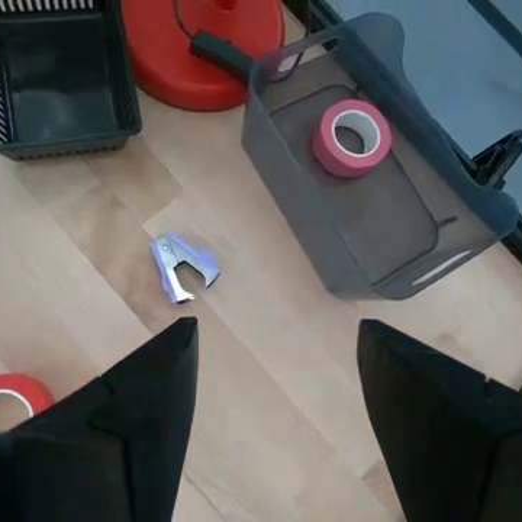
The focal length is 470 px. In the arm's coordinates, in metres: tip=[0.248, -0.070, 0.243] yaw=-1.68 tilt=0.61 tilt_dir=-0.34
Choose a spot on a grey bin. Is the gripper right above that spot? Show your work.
Grey bin: at (371, 183)
Spot straight below the gripper: (200, 359)
Offset right in the image: about 0.148 m
Offset up in the image: about 0.154 m
Image right, in the arm's axes = (cos(yaw), sin(yaw)) = (cos(-1.68), sin(-1.68)) = (-0.109, -0.994)
Image up, in the arm's axes = (-sin(yaw), cos(yaw)) = (0.994, -0.109)
Move = offset right * image right + offset up * image up = 0.148 * (-0.109, -0.994) + 0.154 * (0.994, -0.109) = (0.137, -0.164) m
Target = tip + move = (0.248, -0.070) + (0.137, -0.164) = (0.385, -0.234) m
Distance to move = sqrt(0.137^2 + (-0.164)^2) = 0.214 m
Lined up (within 0.02 m)? 0.214 >= 0.02, so no
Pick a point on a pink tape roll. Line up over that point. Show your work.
Pink tape roll: at (353, 137)
Spot straight below the gripper: (200, 359)
Offset right in the image: about 0.128 m
Offset up in the image: about 0.191 m
Image right, in the arm's axes = (cos(yaw), sin(yaw)) = (cos(-1.68), sin(-1.68)) = (-0.109, -0.994)
Image up, in the arm's axes = (-sin(yaw), cos(yaw)) = (0.994, -0.109)
Move = offset right * image right + offset up * image up = 0.128 * (-0.109, -0.994) + 0.191 * (0.994, -0.109) = (0.176, -0.148) m
Target = tip + move = (0.248, -0.070) + (0.176, -0.148) = (0.424, -0.218) m
Distance to move = sqrt(0.176^2 + (-0.148)^2) = 0.230 m
Already lined up (within 0.02 m)? 0.230 >= 0.02, so no
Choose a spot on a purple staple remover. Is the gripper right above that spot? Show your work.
Purple staple remover: at (170, 255)
Spot straight below the gripper: (200, 359)
Offset right in the image: about -0.027 m
Offset up in the image: about 0.077 m
Image right, in the arm's axes = (cos(yaw), sin(yaw)) = (cos(-1.68), sin(-1.68)) = (-0.109, -0.994)
Image up, in the arm's axes = (-sin(yaw), cos(yaw)) = (0.994, -0.109)
Move = offset right * image right + offset up * image up = -0.027 * (-0.109, -0.994) + 0.077 * (0.994, -0.109) = (0.079, 0.018) m
Target = tip + move = (0.248, -0.070) + (0.079, 0.018) = (0.327, -0.052) m
Distance to move = sqrt(0.079^2 + 0.018^2) = 0.081 m
Lined up (within 0.02 m)? 0.081 >= 0.02, so no
